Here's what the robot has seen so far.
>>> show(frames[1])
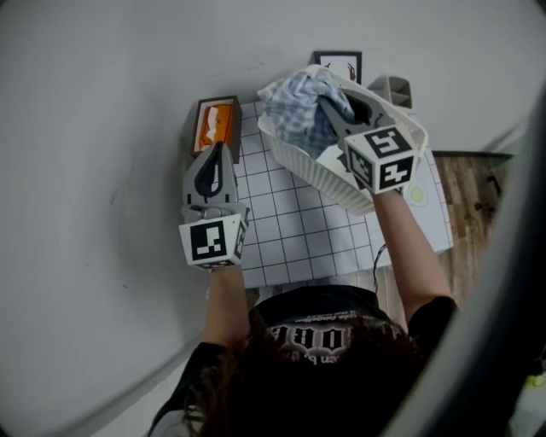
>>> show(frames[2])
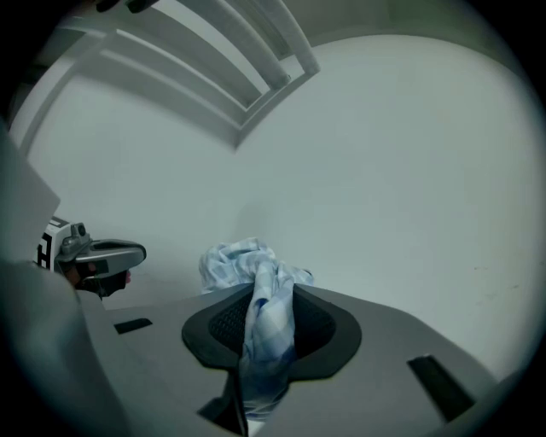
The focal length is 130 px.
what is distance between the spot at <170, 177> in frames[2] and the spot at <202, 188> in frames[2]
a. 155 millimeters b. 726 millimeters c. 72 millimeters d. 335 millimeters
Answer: a
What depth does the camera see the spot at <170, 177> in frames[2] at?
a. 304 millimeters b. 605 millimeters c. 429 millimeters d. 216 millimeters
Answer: c
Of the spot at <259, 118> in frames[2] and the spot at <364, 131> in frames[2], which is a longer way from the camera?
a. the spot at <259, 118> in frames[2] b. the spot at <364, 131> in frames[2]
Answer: a
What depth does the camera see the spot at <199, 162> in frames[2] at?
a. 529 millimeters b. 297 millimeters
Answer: a
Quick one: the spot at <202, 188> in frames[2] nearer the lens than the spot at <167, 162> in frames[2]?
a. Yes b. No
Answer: b
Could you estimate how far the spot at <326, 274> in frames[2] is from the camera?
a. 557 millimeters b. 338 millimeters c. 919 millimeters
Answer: b
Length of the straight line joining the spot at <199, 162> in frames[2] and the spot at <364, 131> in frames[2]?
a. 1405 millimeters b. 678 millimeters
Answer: b
